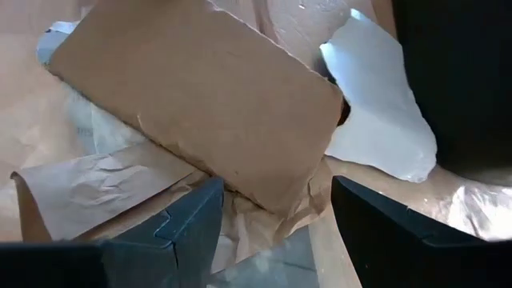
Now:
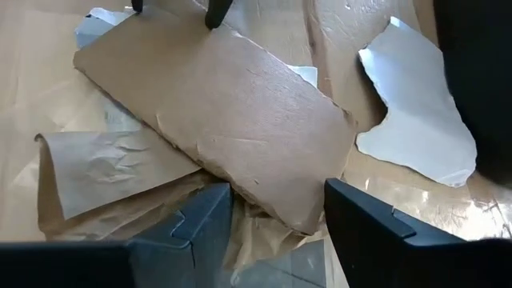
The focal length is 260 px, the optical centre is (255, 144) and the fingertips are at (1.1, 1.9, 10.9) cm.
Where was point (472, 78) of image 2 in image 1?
[429, 73]
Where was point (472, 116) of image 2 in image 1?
[431, 112]
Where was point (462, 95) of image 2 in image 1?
[421, 91]
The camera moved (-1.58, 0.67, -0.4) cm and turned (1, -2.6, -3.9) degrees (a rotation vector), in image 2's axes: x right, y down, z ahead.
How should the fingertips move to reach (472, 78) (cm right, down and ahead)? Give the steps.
In image 1: (429, 73)
Lens distortion: small
Without the rotation = (429, 73) rotated by (-1, 2.6, 3.9) degrees = (450, 88)
Parallax in x = 450 - 472 = -22 px
Pixels from centre = 450 - 255 = 195 px
Depth = (focal length × move right - pixels from centre × move ahead) / parallax = (260 × (-1.58) - 195 × (-0.4)) / (-22) = (-410.8 - (-78)) / (-22) = -332.8 / (-22) = 15.1 cm
Right of the camera ≈ 12.8 cm
Down from the camera ≈ -3.9 cm
From the fingertips = (right, down, depth) - fingertips = (12.8, -3.9, 15.1) - (1.1, 1.9, 10.9) = (11.7, -5.8, 4.2) cm
Between the fingers? no
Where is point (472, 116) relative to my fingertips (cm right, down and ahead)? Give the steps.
In image 1: (431, 112)
Lens distortion: small
Without the rotation = (431, 112) rotated by (-1, 2.6, 3.9) degrees = (450, 128)
Parallax in x = 450 - 472 = -22 px
Pixels from centre = 450 - 255 = 195 px
Depth = (focal length × move right - pixels from centre × move ahead) / parallax = (260 × (-1.58) - 195 × (-0.4)) / (-22) = (-410.8 - (-78)) / (-22) = -332.8 / (-22) = 15.1 cm
Right of the camera ≈ 12.8 cm
Down from the camera ≈ -1.6 cm
From the fingertips = (right, down, depth) - fingertips = (12.8, -1.6, 15.1) - (1.1, 1.9, 10.9) = (11.7, -3.5, 4.2) cm
Between the fingers? no
